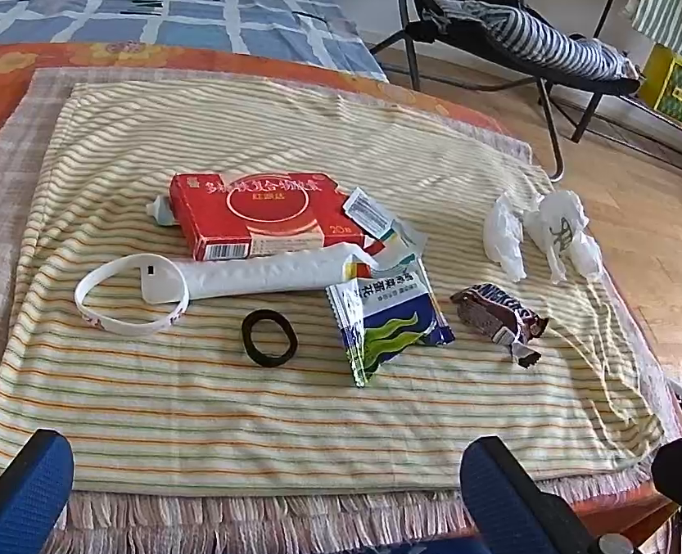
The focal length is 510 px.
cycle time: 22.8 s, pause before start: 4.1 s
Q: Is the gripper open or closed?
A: The gripper is open.
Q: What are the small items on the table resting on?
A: A striped cloth
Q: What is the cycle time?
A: The cycle time is 22.8 s.
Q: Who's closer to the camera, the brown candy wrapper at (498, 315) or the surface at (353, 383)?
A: The surface at (353, 383)
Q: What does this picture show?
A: A robot gripper's view of a table with a striped cloth, holding a red box, a long white wrapper, two bands, snack-style packets and crumpled white plastic or tissue.
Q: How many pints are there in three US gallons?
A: There are 24 US pints in three US gallons.
